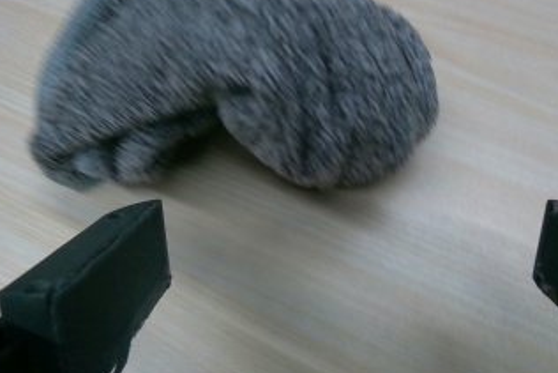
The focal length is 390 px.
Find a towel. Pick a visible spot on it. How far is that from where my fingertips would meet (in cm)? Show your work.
Where the fingertips would meet: pixel (347, 207), depth ≈ 11.2 cm
Towel: pixel (267, 55), depth ≈ 8.8 cm
Ahead = object depth - fingertip depth = 8.8 - 11.2 = -2.4 cm
Right of the fingertips ≈ -2.0 cm
Down from the fingertips ≈ -3.6 cm
Total distance = √(ahead² + right² + down²) = √((-2.4)² + (-2.0)² + (-3.6)²) = 4.8 cm
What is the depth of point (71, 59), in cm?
10.8
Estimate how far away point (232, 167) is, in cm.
14.7
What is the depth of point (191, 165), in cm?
14.7
